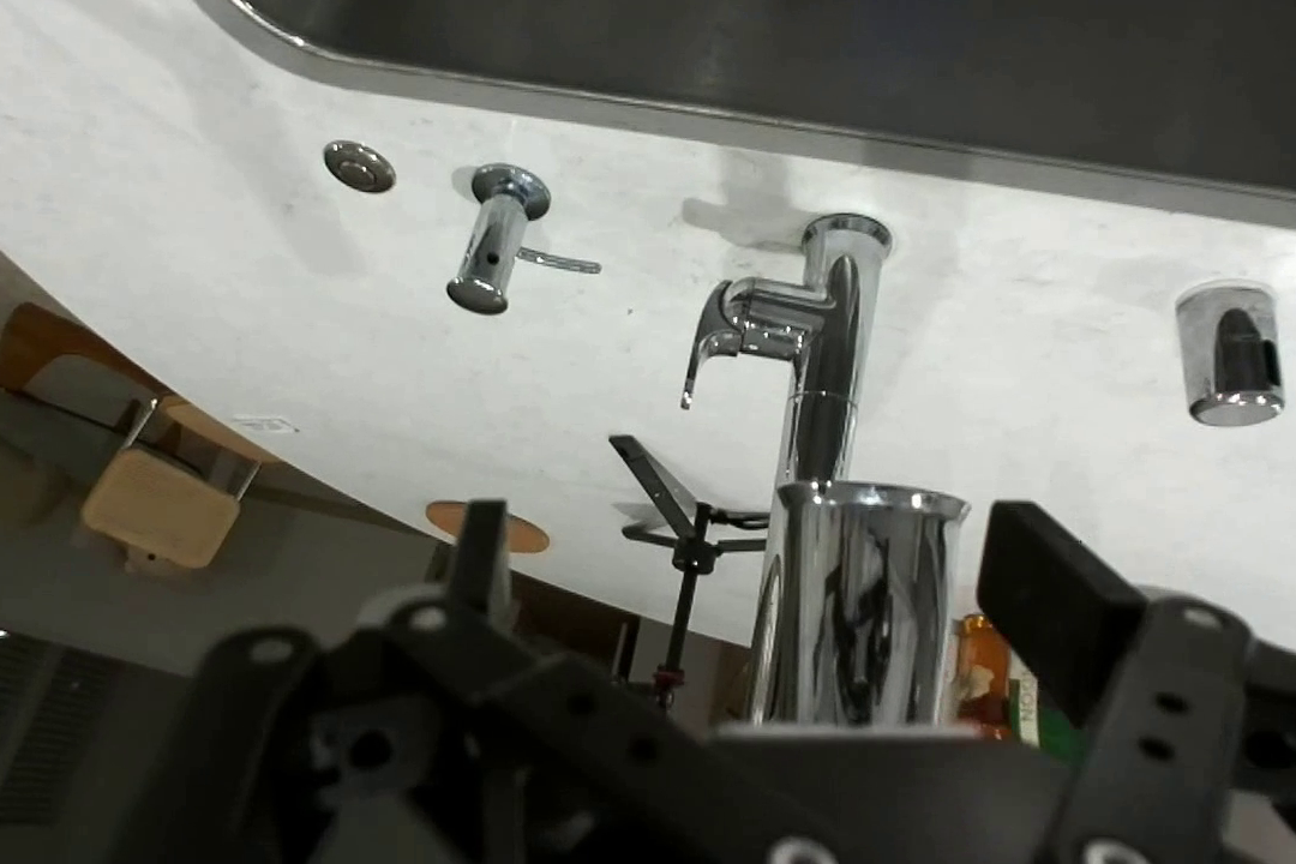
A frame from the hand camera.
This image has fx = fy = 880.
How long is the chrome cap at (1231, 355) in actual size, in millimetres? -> 78 mm.
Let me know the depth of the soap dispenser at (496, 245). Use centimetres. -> 51.5 cm.
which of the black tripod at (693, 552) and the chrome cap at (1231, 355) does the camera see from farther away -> The black tripod.
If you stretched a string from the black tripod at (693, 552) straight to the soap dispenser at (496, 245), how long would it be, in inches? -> 23.2 in.
